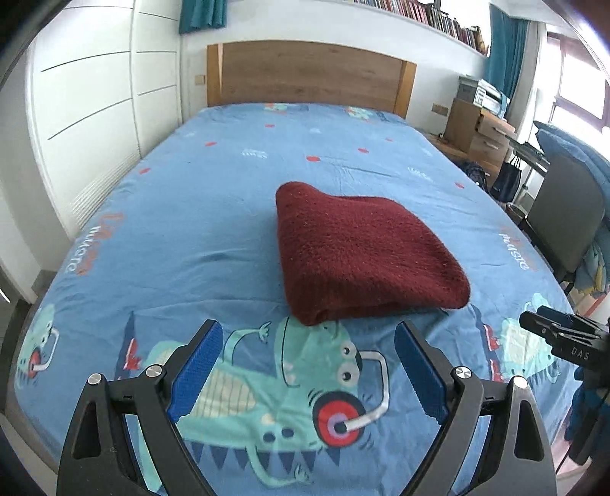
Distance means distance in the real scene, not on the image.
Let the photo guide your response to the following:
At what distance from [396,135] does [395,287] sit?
114.7 centimetres

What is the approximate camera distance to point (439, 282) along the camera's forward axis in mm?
270

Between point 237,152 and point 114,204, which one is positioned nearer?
point 114,204

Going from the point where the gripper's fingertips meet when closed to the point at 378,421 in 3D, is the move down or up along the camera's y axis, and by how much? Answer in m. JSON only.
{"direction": "down", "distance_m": 0.133}

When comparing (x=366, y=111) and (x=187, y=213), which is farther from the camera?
(x=366, y=111)

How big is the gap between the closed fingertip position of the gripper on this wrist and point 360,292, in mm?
137

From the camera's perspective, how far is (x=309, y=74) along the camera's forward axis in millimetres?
1396

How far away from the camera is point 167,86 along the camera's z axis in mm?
1067

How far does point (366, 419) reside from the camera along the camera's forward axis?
0.190 meters

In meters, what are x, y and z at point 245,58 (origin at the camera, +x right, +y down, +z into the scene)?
(-0.468, -1.515, 1.272)

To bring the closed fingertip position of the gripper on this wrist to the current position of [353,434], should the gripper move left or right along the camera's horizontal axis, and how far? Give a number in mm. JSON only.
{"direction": "right", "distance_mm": 47}

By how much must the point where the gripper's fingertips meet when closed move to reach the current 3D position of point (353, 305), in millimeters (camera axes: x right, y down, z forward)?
(53, 19, 123)

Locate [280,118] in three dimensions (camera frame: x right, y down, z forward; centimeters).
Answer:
(-13.8, -72.1, 107.0)

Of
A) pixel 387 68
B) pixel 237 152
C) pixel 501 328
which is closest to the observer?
pixel 501 328

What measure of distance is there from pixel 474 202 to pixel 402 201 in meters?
0.362

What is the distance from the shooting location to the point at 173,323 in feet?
0.728

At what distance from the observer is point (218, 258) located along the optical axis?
33.7cm

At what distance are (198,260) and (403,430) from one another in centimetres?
35.1

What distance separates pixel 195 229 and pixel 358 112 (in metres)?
1.503

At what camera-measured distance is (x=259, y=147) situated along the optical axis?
0.697 metres

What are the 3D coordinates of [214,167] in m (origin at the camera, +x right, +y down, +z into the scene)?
(-0.244, -0.238, 0.559)

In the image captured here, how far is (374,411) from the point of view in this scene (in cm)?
19.7

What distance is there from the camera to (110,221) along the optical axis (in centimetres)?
35.0

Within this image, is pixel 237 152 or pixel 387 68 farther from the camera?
pixel 387 68

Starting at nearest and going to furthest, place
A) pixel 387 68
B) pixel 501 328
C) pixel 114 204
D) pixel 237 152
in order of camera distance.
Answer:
pixel 501 328, pixel 114 204, pixel 237 152, pixel 387 68

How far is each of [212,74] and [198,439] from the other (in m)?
2.105

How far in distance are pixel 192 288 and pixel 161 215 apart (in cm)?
20.6
